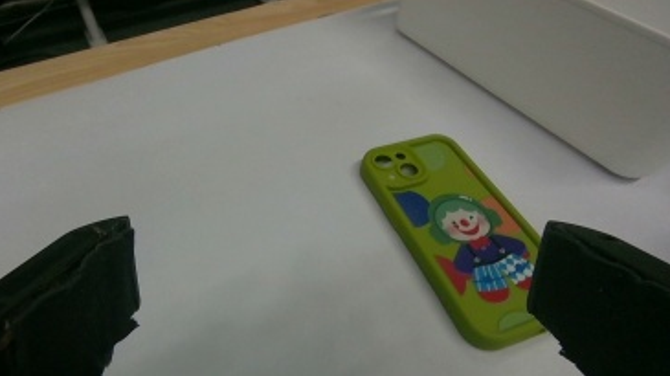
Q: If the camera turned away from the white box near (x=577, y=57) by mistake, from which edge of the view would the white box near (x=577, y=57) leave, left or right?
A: Right.
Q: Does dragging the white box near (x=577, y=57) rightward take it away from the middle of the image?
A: Yes.
